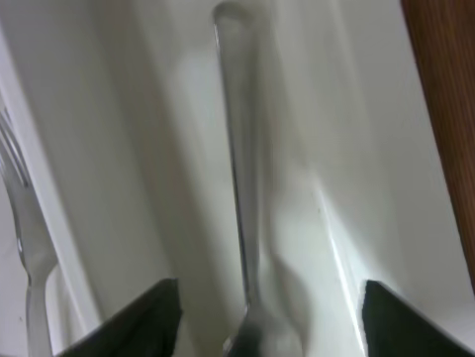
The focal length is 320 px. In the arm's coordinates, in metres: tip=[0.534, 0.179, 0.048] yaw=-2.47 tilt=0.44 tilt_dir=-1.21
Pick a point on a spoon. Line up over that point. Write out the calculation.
Spoon: pixel (266, 338)
Where the gripper would land: (252, 255)
Gap right in the picture: about 0.006 m
Gap up in the picture: about -0.036 m
Picture right, in the arm's axes = (cos(yaw), sin(yaw)) = (cos(-2.47), sin(-2.47)) = (-0.783, -0.622)
Picture up, in the arm's axes = (-sin(yaw), cos(yaw)) = (0.622, -0.783)
Move = gap right * picture right + gap up * picture up = 0.006 * (-0.783, -0.622) + (-0.036) * (0.622, -0.783) = (-0.027, 0.024) m
Target = tip + move = (0.534, 0.179) + (-0.027, 0.024) = (0.507, 0.203) m
Length of the move = sqrt((-0.027)^2 + 0.024^2) = 0.036 m
Lined up before moving (within 0.02 m)? 0.036 >= 0.02, so no
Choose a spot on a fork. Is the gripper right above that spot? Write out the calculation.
Fork: pixel (38, 257)
Where the gripper would land: (252, 255)
Gap right in the picture: about -0.090 m
Gap up in the picture: about 0.000 m
Picture right, in the arm's axes = (cos(yaw), sin(yaw)) = (cos(-2.47), sin(-2.47)) = (-0.783, -0.622)
Picture up, in the arm's axes = (-sin(yaw), cos(yaw)) = (0.622, -0.783)
Move = gap right * picture right + gap up * picture up = -0.090 * (-0.783, -0.622) + 0.000 * (0.622, -0.783) = (0.070, 0.056) m
Target = tip + move = (0.534, 0.179) + (0.070, 0.056) = (0.604, 0.235) m
Length of the move = sqrt(0.070^2 + 0.056^2) = 0.090 m
Lined up (within 0.02 m)? 0.090 >= 0.02, so no
